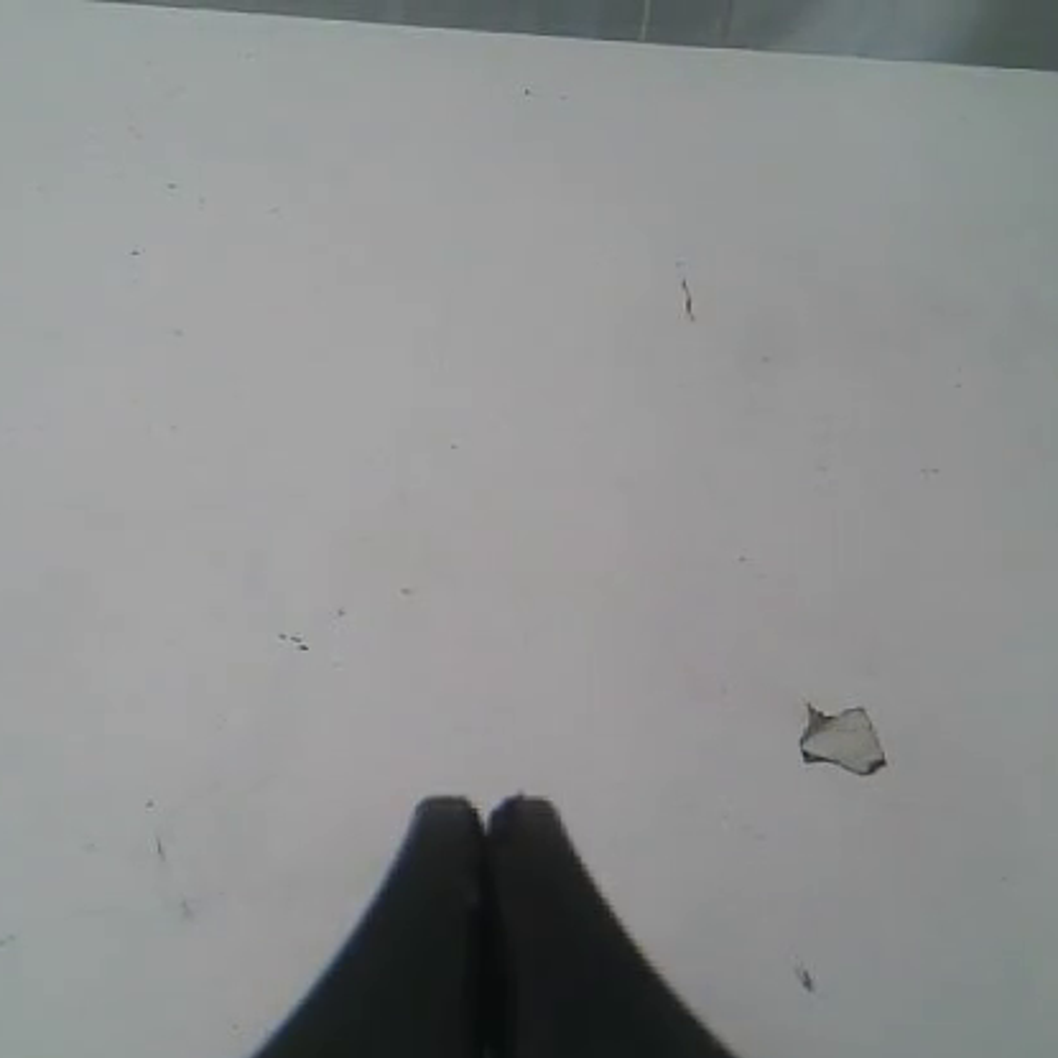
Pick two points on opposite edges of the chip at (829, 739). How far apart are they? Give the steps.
True size: about 1.8 cm
Opposite edges: (801, 738), (880, 742)
Size in the image = sqrt((880 - 801)^2 + (742 - 738)^2) = 79 px
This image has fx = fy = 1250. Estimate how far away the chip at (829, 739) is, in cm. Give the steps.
Depth = focal length * true size / size in the image = 1250 * 1.8 / 79 = 28.5 cm
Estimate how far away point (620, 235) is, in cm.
45.8
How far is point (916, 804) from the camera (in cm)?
28.1
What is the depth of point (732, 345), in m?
0.409
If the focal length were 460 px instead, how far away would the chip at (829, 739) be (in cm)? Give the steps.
Depth = focal length * true size / size in the image = 460 * 1.8 / 79 = 10.5 cm
